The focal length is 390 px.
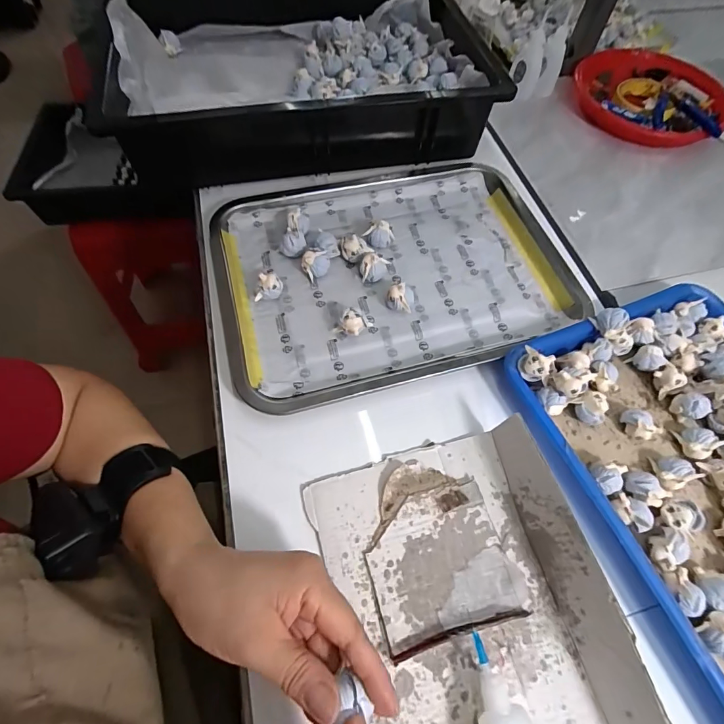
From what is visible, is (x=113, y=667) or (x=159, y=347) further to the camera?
(x=159, y=347)

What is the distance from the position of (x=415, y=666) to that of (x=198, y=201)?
526 mm

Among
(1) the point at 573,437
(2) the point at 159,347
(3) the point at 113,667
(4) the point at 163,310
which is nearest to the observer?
(3) the point at 113,667

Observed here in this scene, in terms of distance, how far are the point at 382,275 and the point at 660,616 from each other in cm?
36.1

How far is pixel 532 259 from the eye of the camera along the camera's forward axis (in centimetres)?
43.6

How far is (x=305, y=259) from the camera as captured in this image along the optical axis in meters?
0.404

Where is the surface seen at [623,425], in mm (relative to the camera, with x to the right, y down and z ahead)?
(229, 55, 342)

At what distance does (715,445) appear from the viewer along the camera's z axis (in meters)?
0.315

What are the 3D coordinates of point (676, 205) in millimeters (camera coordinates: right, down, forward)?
(388, -194, 483)

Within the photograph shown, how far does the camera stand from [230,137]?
1.637ft

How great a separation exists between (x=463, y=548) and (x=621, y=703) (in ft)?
0.394

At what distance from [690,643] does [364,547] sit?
21.8cm

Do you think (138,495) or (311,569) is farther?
(138,495)

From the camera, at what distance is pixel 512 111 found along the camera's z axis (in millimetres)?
588

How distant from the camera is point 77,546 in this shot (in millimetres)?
236

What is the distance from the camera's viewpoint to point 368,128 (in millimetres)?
499

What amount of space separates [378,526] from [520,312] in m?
0.253

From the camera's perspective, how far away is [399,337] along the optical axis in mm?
384

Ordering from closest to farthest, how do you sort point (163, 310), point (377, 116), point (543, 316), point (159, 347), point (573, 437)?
point (573, 437) < point (543, 316) < point (377, 116) < point (159, 347) < point (163, 310)

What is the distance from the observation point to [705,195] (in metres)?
0.493

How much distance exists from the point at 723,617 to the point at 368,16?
2.851ft

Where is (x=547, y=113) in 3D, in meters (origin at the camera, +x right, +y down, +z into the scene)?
(0.276, -0.370, 0.581)

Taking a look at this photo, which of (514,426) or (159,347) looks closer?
(514,426)
